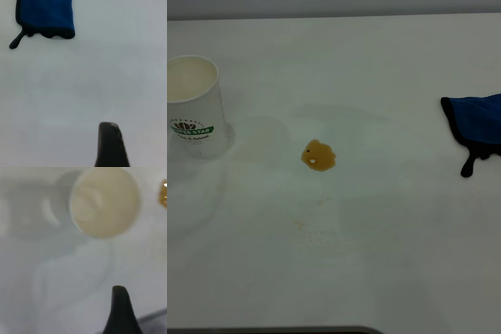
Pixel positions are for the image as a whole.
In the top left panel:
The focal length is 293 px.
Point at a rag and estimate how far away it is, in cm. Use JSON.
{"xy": [47, 10], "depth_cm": 57.3}
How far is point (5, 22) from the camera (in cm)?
56.8
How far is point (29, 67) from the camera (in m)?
0.53
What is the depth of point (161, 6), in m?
0.60
